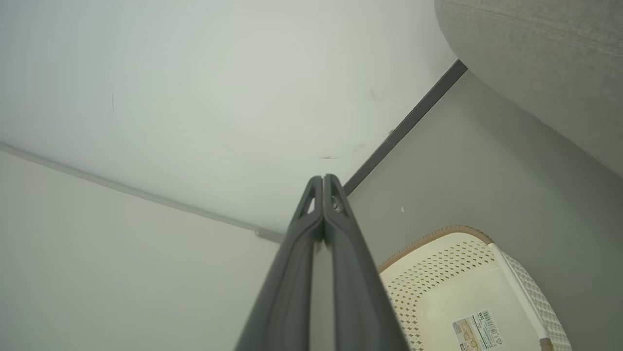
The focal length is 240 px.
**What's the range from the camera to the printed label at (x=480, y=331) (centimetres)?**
40.2 cm

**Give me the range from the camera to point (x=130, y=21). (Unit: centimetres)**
54.9 cm

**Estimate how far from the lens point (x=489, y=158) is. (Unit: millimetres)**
524 mm

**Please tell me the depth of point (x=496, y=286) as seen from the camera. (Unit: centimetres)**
40.4 cm

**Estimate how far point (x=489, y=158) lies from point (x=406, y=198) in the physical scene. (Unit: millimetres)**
233 mm

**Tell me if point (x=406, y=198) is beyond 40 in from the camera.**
no

